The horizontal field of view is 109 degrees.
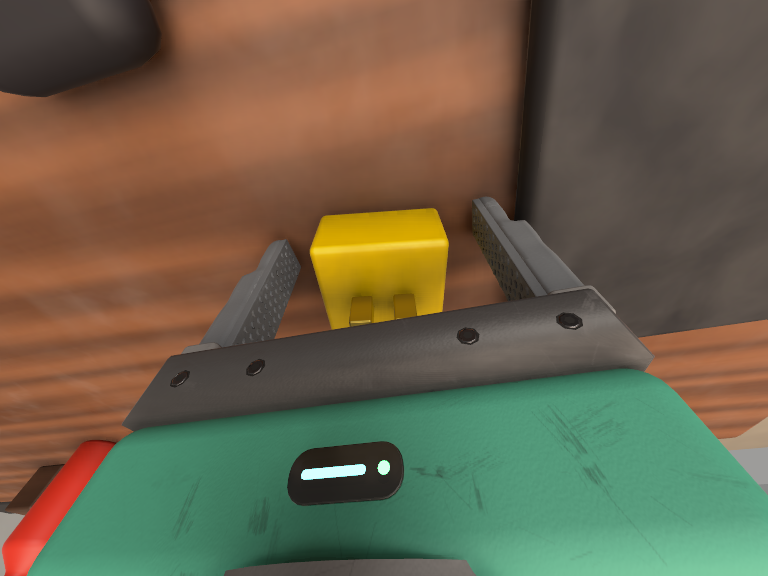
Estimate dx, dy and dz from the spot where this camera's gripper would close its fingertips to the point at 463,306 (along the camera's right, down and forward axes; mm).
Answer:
(56, 41, 35)

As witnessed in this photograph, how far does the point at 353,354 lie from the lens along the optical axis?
63 millimetres

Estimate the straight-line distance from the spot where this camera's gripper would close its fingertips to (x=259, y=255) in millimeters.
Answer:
70

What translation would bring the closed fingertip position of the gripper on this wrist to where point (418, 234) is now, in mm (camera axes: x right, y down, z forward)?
(17, 5, -32)

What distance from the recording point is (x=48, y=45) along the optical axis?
81mm

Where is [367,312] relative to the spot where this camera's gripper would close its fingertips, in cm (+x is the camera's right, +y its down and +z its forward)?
(-0.5, 3.9, -2.8)

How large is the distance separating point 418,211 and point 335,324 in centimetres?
7.2

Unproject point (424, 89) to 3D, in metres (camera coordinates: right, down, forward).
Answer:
(0.016, -0.079, 0.109)

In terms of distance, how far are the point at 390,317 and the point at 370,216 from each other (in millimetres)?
52

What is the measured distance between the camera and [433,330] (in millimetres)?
63

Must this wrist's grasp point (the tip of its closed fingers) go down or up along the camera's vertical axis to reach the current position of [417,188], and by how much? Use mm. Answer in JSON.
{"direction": "up", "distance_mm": 20}

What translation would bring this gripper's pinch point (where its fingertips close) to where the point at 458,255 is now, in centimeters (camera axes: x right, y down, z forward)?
(4.6, 1.0, 0.9)

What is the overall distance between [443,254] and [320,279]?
2.20 inches

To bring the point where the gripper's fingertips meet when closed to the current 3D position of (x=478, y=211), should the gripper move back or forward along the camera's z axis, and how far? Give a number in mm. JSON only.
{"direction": "back", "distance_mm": 22}

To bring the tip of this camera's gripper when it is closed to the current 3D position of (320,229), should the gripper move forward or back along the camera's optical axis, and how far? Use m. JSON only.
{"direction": "back", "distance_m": 0.022}

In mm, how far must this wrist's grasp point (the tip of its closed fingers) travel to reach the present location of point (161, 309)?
157

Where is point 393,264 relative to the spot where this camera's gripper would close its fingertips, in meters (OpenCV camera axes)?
(0.007, 0.018, -0.030)

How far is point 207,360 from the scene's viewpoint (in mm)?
72

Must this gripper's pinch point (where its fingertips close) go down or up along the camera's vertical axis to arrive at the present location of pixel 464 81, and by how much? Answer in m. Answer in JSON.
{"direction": "up", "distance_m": 0.052}

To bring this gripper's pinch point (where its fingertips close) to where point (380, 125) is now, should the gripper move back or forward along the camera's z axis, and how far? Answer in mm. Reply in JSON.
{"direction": "back", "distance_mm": 34}
